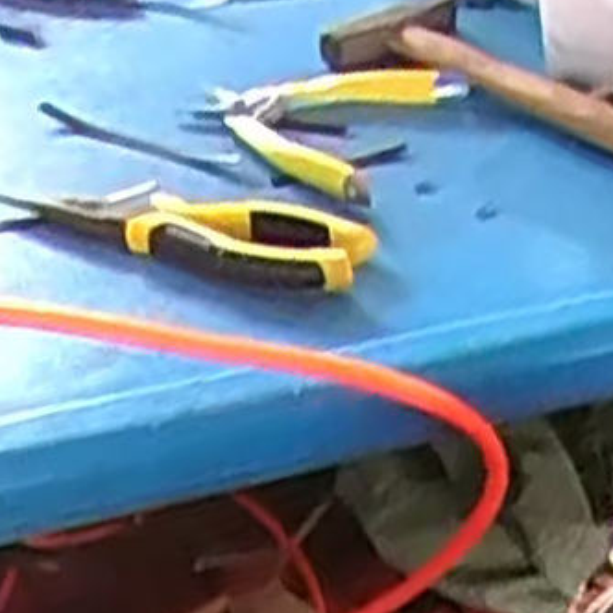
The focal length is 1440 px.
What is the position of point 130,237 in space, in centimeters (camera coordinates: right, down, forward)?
(-7.5, -2.9, 63.1)

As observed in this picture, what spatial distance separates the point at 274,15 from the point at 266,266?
0.323 metres

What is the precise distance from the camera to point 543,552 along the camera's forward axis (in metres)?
1.092

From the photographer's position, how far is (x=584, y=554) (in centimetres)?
109.1

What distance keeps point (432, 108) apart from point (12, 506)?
331mm

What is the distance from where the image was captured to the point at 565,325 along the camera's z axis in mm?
592

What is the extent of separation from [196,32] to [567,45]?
218 millimetres

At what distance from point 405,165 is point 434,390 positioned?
0.174 m

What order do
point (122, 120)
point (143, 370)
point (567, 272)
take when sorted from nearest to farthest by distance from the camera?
point (143, 370) < point (567, 272) < point (122, 120)

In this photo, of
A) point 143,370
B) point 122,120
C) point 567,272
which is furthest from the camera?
point 122,120

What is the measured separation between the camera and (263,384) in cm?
54.4

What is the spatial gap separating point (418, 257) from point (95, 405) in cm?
16.1

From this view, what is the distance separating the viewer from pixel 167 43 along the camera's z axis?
85.0 centimetres

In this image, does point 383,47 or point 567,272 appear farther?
point 383,47

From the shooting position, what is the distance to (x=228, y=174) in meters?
0.679

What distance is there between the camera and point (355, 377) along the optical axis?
545 mm

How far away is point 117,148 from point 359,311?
0.673ft

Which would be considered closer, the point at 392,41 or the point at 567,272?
the point at 567,272

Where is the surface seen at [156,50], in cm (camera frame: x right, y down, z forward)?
(-8.5, -14.5, 84.7)

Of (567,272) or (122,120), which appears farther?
(122,120)

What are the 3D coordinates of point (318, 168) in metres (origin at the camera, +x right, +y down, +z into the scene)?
(0.006, -0.064, 0.688)

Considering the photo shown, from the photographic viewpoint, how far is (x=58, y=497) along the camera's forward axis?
1.708 feet

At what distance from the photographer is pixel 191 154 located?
0.720 metres
